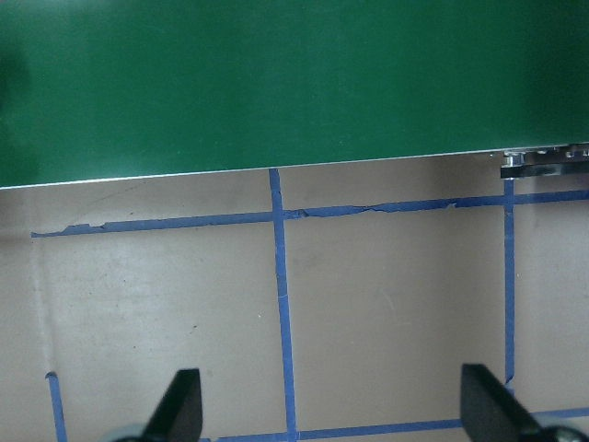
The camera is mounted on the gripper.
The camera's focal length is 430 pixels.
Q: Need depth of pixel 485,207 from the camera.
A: Approximately 0.438 m.
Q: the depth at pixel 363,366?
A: 0.455 m or so.
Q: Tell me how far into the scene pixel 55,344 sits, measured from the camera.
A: About 0.443 m.
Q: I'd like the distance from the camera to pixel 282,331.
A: The depth is 0.448 m.
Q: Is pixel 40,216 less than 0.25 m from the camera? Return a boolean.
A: False
